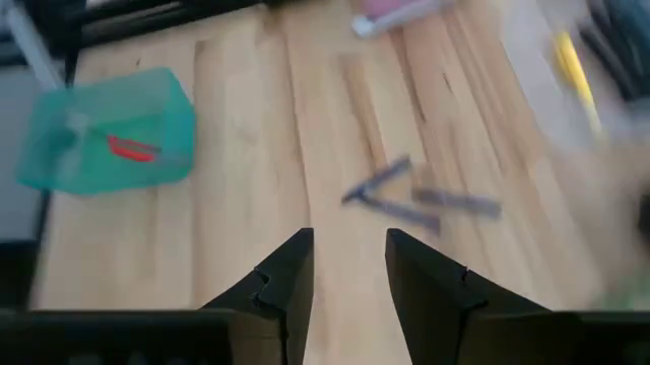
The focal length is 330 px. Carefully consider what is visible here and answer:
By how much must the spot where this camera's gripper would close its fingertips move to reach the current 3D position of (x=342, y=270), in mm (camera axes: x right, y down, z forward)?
(10, 68, 223)

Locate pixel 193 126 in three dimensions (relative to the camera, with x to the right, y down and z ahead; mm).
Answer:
(-166, -75, 424)

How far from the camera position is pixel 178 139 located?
0.382m

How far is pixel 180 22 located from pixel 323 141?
317 millimetres

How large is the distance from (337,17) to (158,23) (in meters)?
0.275

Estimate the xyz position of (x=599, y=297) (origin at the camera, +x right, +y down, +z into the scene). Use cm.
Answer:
(24.5, 10.0, 28.8)

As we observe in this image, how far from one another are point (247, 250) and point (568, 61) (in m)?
0.410

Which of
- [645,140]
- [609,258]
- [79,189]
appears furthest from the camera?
[79,189]

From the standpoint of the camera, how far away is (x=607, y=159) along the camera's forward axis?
12.96 inches

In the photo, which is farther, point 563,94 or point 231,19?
point 231,19

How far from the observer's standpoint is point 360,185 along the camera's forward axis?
0.361m

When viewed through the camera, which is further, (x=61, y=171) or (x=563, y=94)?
(x=61, y=171)

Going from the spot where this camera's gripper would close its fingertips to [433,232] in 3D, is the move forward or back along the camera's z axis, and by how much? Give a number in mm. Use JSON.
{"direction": "forward", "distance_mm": 222}

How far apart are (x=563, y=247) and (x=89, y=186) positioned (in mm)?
516

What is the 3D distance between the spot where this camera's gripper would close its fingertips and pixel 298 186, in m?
0.268

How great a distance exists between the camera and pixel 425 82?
1.299 ft

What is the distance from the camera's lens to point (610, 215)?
310mm

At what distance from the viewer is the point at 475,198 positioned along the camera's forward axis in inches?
13.25

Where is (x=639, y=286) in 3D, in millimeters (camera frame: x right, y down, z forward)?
(275, 89, 284)

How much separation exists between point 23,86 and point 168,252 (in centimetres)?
38.5

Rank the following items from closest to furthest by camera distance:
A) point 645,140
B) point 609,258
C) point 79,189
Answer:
1. point 609,258
2. point 645,140
3. point 79,189

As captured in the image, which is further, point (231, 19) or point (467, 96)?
point (231, 19)

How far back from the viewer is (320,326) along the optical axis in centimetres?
31.6

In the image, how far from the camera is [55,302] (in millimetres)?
370

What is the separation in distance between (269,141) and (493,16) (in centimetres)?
32.4

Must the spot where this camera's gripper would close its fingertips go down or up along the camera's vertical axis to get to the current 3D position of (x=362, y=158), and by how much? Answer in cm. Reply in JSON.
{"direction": "up", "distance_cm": 4.7}

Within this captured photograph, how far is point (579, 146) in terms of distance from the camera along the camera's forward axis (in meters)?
0.338
